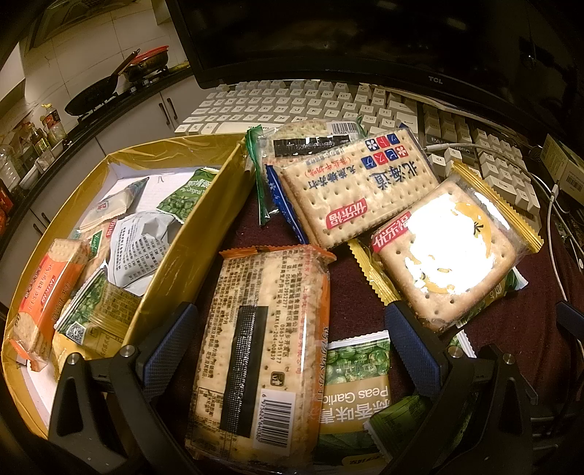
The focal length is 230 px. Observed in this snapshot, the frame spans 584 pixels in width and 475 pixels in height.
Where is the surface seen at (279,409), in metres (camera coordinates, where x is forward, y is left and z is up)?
(0.062, 0.003, -0.059)

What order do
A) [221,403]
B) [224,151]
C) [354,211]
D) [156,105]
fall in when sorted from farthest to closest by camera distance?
1. [156,105]
2. [224,151]
3. [354,211]
4. [221,403]

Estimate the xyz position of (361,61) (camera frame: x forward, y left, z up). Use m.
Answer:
(0.190, -0.083, 0.208)

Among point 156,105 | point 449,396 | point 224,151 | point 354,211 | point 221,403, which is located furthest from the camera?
point 156,105

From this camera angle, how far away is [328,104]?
0.197 m

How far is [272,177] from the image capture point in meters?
0.128

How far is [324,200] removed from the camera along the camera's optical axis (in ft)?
0.406

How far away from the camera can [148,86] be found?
695 mm

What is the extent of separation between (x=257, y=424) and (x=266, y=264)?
0.232ft

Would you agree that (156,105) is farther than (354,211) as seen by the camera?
Yes

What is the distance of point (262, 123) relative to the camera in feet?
0.644

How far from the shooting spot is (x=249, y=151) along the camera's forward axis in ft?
0.502

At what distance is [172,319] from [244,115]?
0.216m

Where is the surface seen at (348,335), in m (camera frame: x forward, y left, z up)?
(0.103, -0.030, -0.047)

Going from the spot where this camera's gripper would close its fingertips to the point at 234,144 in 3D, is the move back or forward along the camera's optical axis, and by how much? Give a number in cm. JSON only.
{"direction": "forward", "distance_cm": 4.5}

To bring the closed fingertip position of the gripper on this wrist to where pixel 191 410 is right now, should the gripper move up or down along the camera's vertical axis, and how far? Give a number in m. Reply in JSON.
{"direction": "down", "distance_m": 0.043}

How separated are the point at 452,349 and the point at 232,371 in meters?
0.087

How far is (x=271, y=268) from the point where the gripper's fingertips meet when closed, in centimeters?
3.7

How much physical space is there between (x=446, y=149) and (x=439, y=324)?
0.515ft

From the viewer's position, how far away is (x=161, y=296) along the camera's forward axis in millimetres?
92

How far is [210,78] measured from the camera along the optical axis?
26.7cm

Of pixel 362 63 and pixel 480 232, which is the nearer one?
pixel 480 232

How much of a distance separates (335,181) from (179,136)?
216mm

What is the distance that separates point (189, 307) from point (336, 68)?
11.21 inches

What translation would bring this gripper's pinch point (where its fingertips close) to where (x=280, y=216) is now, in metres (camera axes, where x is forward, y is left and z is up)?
(0.027, 0.006, 0.052)

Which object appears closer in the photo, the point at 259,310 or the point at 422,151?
the point at 259,310

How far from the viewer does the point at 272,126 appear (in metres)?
0.192
